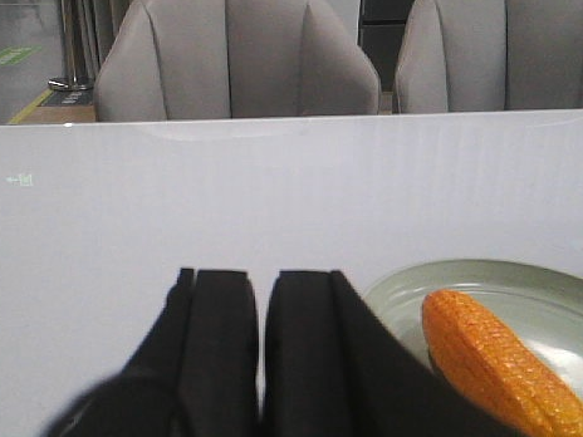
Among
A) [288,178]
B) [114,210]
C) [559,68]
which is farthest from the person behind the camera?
[559,68]

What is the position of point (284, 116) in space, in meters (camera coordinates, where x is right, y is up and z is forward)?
(-0.013, 0.189, 1.128)

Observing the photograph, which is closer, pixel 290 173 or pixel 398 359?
pixel 398 359

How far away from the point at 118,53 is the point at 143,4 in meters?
0.119

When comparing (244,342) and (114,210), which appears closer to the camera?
(244,342)

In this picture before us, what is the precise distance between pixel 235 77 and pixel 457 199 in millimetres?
620

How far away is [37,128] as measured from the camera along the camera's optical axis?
811 millimetres

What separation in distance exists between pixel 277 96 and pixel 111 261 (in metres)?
0.676

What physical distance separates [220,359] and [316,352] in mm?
14

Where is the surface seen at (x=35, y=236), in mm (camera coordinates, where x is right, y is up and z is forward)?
(-229, -16, 549)

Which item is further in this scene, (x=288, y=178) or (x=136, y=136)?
(x=136, y=136)

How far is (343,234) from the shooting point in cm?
55.7

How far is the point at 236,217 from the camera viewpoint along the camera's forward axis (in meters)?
0.586

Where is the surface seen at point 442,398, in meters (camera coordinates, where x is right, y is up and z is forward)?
(0.018, -0.021, 0.077)

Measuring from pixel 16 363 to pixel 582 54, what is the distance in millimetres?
1105

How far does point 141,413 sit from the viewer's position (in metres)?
0.073

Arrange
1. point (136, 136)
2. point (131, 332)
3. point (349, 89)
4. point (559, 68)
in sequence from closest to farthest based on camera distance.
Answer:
1. point (131, 332)
2. point (136, 136)
3. point (349, 89)
4. point (559, 68)

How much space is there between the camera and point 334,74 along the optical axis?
1.071 m

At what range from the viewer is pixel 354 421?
80mm

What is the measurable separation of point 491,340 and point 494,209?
281 mm

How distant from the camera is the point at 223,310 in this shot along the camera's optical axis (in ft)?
0.325

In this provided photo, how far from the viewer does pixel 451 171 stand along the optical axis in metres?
0.691

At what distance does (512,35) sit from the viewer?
1176 millimetres
